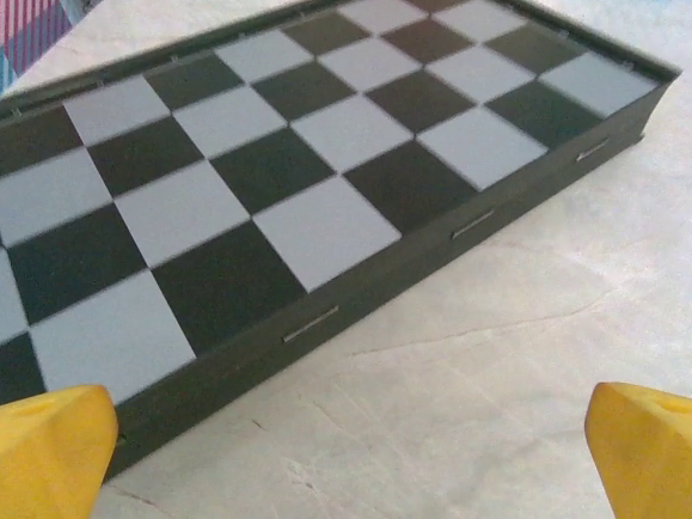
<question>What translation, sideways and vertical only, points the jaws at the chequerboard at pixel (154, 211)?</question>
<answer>left: 73 millimeters; up: 2 millimeters</answer>
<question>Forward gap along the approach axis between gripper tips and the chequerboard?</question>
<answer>96 millimeters</answer>
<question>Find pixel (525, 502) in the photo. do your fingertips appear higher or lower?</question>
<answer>higher</answer>
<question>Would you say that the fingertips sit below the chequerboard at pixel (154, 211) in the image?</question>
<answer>yes</answer>
